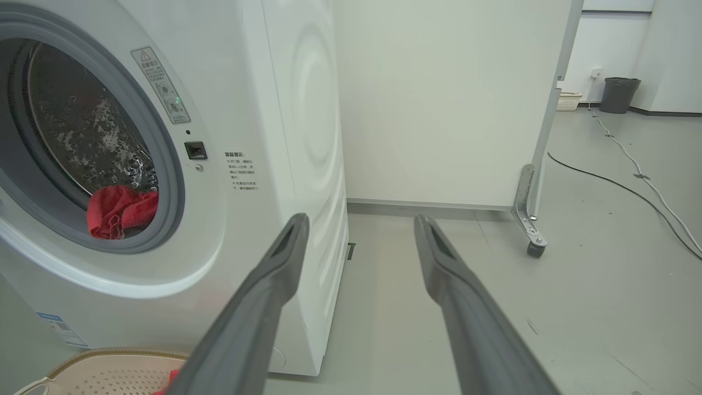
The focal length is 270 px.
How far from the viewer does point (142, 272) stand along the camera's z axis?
0.410 metres

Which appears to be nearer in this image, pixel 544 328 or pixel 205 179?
pixel 205 179

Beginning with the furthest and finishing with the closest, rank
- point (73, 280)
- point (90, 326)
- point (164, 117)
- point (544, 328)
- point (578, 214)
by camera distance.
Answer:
1. point (578, 214)
2. point (544, 328)
3. point (90, 326)
4. point (73, 280)
5. point (164, 117)

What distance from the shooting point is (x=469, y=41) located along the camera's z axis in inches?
26.10

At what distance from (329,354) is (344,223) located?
320 mm

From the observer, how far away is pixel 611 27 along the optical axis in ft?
6.911

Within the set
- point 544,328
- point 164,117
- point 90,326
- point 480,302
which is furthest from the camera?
point 544,328

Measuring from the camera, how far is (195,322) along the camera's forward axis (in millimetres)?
426

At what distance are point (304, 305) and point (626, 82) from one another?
3046mm

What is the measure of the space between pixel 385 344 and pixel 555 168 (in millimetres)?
1267

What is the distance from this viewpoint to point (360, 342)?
558 millimetres

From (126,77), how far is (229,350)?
0.333 m

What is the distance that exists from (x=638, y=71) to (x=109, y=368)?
3659mm

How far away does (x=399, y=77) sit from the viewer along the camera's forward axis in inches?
28.67

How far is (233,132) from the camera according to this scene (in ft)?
0.865

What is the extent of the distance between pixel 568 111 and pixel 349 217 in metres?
2.395

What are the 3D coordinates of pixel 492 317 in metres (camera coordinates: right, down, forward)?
(0.034, 0.029, 0.063)

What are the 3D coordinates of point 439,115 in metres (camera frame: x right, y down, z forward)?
(0.255, -0.234, 0.765)

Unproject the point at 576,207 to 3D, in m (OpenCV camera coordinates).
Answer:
(0.840, 0.039, 0.973)

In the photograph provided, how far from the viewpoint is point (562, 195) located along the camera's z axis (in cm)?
105.8

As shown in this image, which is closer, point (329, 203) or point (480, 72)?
point (329, 203)

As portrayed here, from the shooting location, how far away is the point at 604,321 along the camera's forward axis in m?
0.561

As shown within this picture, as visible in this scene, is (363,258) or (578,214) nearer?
(363,258)
